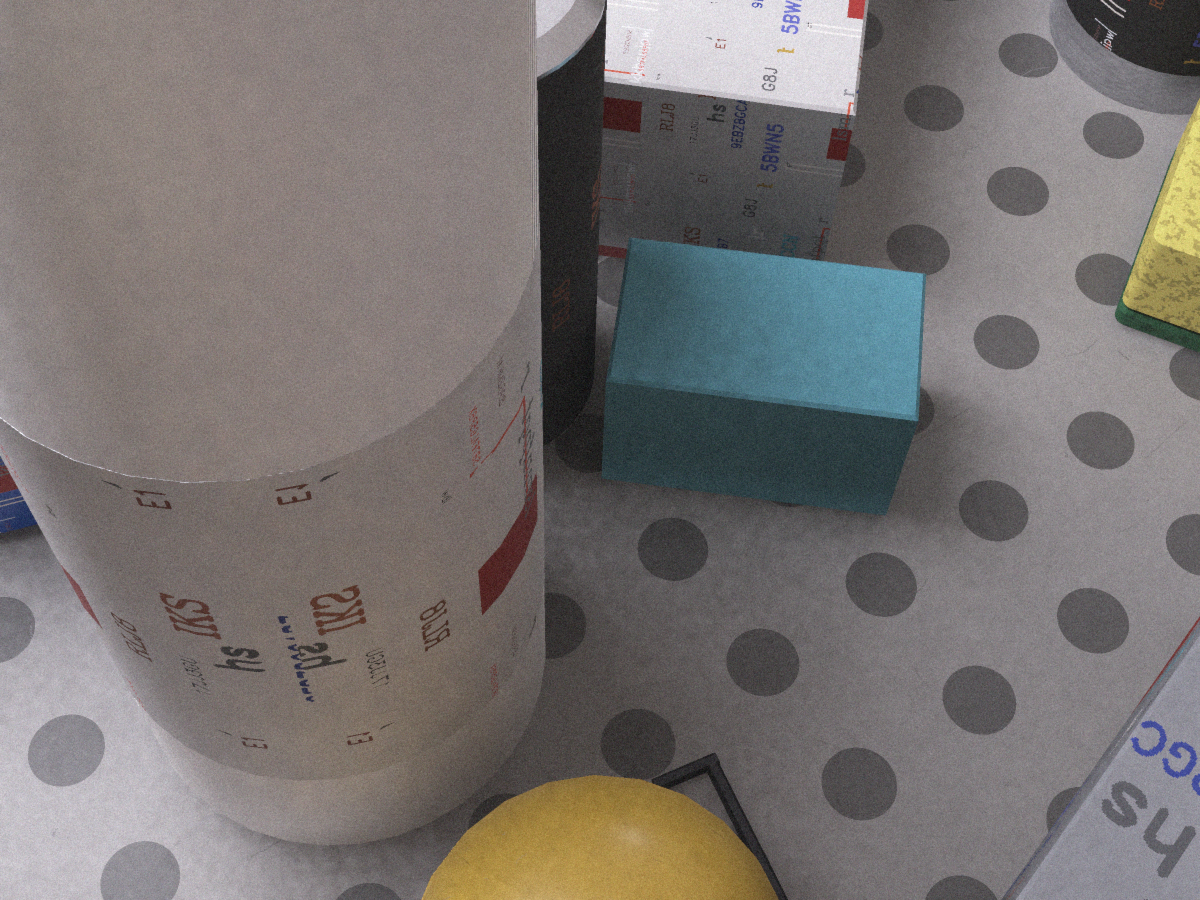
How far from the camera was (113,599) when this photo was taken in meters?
0.28

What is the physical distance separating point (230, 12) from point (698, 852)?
7.33 inches

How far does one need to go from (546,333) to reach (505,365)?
11.8cm

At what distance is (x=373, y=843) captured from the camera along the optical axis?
364 millimetres

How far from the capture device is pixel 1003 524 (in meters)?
0.41

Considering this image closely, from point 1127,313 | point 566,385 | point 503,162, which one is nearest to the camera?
point 503,162

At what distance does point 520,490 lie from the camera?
287mm

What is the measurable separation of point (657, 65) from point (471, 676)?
147 mm

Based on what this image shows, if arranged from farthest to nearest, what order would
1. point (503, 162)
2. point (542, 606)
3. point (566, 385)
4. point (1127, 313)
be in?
point (1127, 313), point (566, 385), point (542, 606), point (503, 162)

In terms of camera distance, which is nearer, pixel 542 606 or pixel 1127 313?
pixel 542 606

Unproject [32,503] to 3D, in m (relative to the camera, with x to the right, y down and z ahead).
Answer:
(-0.085, 0.008, 0.263)

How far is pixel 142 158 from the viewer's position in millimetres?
173

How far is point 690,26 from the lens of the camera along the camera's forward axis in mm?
392

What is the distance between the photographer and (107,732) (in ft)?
1.23

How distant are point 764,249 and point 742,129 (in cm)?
4.3

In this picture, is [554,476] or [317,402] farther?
[554,476]

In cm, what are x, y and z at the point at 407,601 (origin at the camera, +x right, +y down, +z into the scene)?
(-3.0, 2.4, 27.7)

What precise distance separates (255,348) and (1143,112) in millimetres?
331

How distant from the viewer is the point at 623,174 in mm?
411

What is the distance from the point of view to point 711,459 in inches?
15.47

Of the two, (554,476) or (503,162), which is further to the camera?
(554,476)

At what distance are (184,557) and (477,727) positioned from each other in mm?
106

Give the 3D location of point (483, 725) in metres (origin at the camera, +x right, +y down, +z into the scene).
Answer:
(-0.023, 0.054, 0.344)
